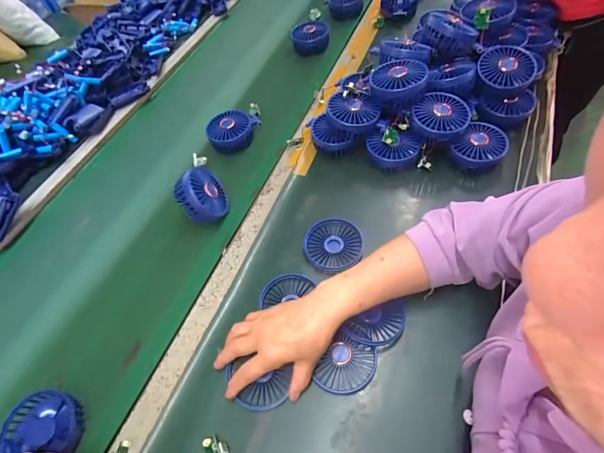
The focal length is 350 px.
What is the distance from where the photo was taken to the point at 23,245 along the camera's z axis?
2.063 ft

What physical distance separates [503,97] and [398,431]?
0.55m

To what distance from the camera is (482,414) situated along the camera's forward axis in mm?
304

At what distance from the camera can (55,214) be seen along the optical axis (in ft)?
2.19

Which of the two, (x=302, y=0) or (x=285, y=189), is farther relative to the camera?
(x=302, y=0)

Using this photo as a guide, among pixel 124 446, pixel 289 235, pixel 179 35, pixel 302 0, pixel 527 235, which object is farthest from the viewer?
pixel 302 0

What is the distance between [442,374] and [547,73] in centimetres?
63.1

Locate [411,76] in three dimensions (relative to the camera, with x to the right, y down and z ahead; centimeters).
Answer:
(16.6, -22.9, 53.3)

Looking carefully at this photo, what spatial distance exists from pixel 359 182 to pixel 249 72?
2.278ft

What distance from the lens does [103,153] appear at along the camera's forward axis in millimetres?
756

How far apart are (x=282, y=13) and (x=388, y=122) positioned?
2.221ft

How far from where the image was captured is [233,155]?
66.8 centimetres

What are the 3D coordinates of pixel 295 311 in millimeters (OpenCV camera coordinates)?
(-8, 97, 398)

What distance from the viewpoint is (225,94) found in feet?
3.51

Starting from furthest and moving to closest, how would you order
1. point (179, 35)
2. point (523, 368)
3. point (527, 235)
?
point (179, 35)
point (527, 235)
point (523, 368)

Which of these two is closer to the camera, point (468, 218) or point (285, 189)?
point (468, 218)

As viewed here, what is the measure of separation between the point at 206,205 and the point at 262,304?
0.18 metres

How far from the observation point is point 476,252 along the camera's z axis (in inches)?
14.94

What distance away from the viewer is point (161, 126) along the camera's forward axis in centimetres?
89.7

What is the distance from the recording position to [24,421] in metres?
0.42

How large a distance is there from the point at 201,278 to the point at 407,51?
0.53 m

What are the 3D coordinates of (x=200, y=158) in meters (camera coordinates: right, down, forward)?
(-0.180, -0.120, 0.619)
